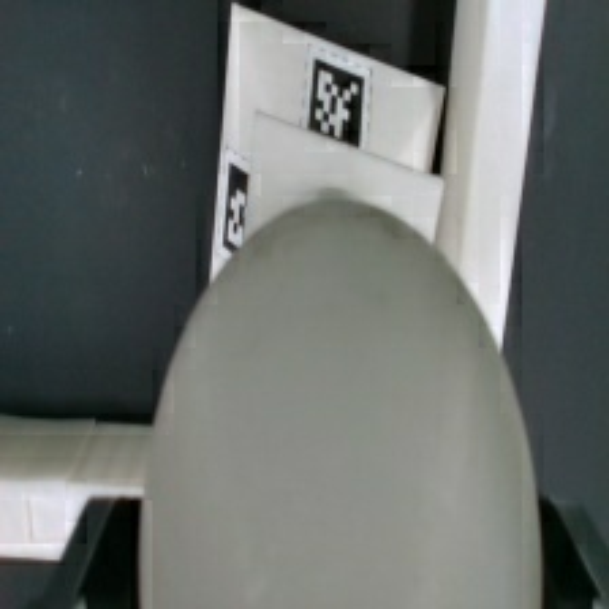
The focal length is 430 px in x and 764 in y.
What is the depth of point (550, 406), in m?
0.213
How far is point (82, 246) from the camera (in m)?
0.185
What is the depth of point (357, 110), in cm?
17.2
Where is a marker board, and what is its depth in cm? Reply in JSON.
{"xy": [341, 69], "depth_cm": 17.0}
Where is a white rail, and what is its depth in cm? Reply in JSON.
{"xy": [496, 164], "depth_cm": 16.0}
